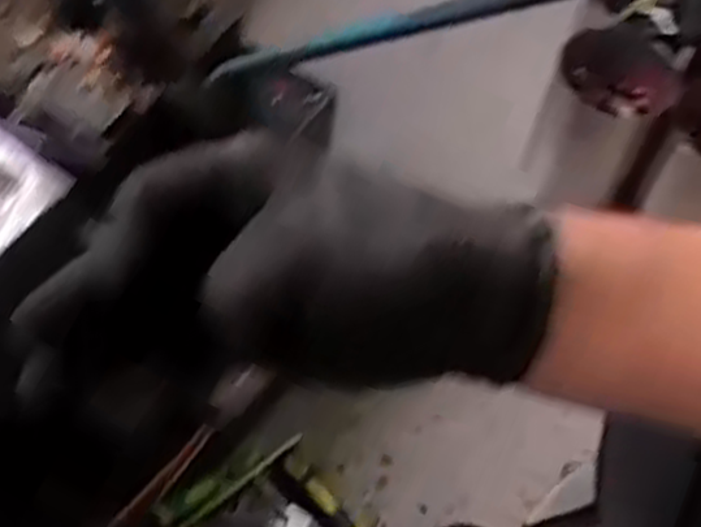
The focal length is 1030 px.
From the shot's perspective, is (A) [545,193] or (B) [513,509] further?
(A) [545,193]

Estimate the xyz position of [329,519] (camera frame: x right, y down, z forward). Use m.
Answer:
(-0.018, 0.223, 0.889)

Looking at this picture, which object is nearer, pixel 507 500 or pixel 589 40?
pixel 507 500

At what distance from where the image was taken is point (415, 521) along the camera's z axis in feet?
3.031

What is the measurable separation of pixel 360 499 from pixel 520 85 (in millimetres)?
516

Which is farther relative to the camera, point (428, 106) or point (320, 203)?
point (428, 106)

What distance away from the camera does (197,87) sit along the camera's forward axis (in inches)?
27.64

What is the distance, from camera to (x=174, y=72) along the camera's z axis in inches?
27.61

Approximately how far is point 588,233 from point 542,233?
0.019 m

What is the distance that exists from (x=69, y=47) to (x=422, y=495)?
48.8cm

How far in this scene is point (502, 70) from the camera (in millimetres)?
1150

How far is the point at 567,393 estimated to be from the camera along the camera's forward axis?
15.36 inches

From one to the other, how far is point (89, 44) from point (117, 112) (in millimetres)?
58

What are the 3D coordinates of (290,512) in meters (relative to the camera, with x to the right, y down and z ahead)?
(-0.052, 0.217, 0.893)

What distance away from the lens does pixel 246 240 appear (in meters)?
0.332

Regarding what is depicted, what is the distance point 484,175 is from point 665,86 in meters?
0.241

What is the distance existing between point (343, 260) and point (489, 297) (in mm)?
52

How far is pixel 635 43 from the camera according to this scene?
1053 mm

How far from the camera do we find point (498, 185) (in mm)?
1253

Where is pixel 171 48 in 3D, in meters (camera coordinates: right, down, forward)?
(-0.119, -0.142, 0.688)

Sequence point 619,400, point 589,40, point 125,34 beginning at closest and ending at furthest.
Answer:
point 619,400 → point 125,34 → point 589,40

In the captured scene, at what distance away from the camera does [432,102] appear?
126.1 cm

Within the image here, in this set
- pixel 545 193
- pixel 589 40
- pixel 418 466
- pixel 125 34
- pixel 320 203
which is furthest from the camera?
pixel 545 193
